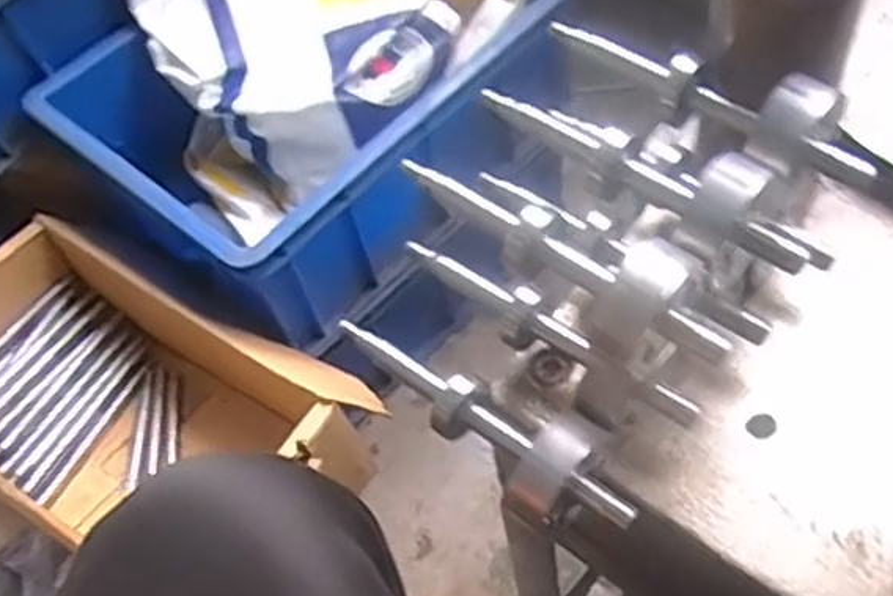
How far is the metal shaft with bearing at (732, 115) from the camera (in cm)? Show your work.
Endpoints: (555, 28), (876, 172)
True size ≈ 15.1 cm
Apparent size = √((876 - 555)² + (172 - 28)²) = 352 px
Focal length ≈ 960 px
Depth = focal length · true size / apparent size = 960 · 15.1 / 352 = 41.2 cm
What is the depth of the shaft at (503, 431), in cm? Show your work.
Endpoints: (341, 321), (635, 522)
True size ≈ 15.3 cm
Apparent size = √((635 - 341)² + (522 - 321)²) = 356 px
Depth = focal length · true size / apparent size = 960 · 15.3 / 356 = 41.3 cm
